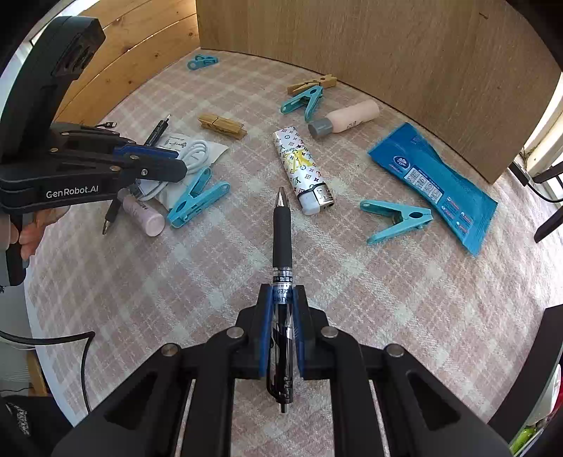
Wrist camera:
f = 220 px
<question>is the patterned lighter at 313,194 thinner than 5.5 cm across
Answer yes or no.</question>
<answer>yes</answer>
